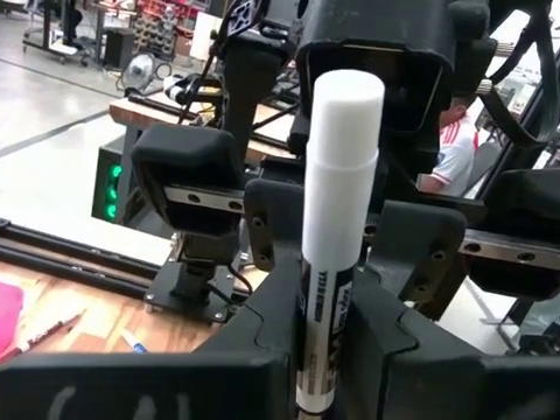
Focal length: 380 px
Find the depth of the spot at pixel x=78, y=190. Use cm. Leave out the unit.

233.6

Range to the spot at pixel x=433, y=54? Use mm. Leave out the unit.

110

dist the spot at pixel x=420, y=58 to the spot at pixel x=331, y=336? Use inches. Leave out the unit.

3.4

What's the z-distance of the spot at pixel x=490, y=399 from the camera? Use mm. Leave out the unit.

38

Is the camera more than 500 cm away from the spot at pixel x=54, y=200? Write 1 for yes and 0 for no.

0

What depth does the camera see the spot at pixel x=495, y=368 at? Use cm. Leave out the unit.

3.8

